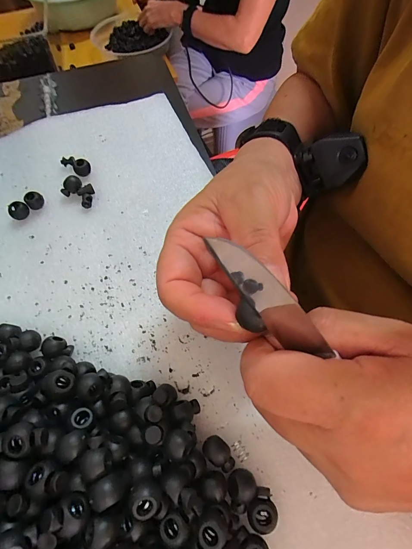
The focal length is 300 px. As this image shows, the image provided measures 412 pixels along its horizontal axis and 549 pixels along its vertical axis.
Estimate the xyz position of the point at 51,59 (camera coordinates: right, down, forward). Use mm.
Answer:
(-374, -518, 725)

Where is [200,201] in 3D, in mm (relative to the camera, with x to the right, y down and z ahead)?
(-3, -40, 166)

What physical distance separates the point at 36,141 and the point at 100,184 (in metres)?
0.095

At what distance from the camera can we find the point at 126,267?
0.242 meters

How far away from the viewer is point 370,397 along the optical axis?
0.102 m

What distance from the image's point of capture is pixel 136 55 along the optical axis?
0.810m

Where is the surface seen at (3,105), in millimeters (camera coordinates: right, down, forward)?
(-250, -209, 371)

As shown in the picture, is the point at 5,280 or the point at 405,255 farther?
the point at 5,280

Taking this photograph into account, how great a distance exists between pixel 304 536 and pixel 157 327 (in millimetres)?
146

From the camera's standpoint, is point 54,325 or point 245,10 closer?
point 54,325

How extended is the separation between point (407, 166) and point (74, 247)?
24.2 centimetres

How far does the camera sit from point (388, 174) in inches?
7.04

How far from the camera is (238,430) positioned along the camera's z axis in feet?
0.609

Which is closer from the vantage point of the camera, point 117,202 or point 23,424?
point 23,424

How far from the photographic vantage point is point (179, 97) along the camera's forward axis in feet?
2.979

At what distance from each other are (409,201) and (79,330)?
0.230 metres

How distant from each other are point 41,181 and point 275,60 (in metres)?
0.904

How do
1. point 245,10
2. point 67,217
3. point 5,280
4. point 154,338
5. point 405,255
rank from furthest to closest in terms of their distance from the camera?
point 245,10 > point 67,217 > point 5,280 > point 154,338 > point 405,255

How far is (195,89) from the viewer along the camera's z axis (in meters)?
0.892

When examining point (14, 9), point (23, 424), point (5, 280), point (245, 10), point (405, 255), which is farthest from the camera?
point (14, 9)

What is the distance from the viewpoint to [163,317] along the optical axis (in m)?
0.221

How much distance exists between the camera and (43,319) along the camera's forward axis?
0.735 ft
